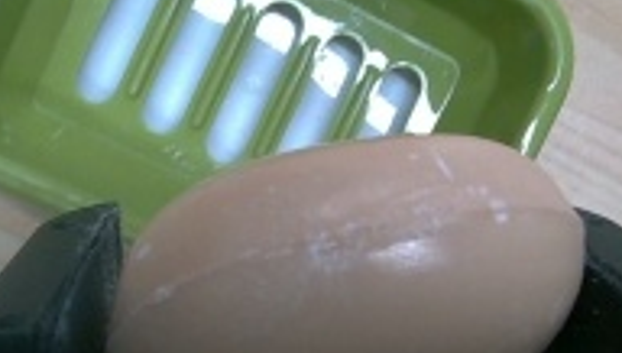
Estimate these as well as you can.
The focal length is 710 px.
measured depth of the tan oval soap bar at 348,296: 0.067 m
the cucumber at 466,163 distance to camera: not in view
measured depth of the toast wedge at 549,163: no toast wedge visible
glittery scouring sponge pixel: not in view
